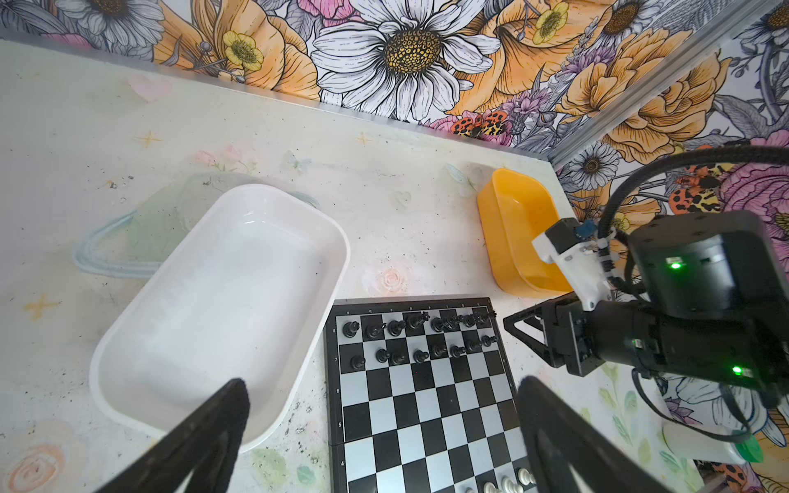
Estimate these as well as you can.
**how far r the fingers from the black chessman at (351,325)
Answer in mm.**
254 millimeters

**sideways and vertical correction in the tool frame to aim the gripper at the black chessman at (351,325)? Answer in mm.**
left: 37 millimeters, then down: 155 millimeters

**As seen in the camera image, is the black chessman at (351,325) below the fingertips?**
no

